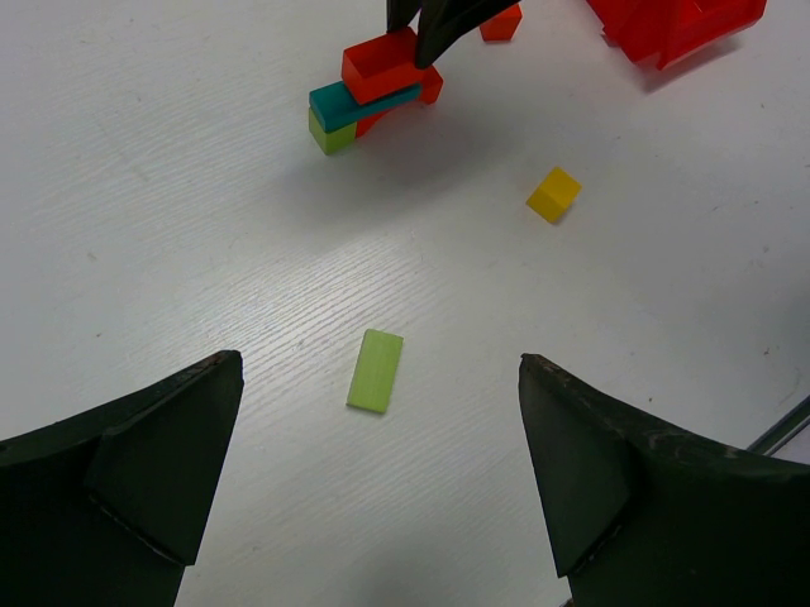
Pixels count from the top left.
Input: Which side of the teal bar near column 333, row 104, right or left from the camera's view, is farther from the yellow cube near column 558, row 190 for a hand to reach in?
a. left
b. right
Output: a.
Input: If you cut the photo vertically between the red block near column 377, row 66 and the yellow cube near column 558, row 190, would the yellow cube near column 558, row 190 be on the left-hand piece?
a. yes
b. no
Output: b.
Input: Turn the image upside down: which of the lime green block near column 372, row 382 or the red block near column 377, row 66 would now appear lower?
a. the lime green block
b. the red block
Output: b.
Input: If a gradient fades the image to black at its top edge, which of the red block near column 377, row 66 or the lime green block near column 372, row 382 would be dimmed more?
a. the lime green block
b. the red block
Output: b.
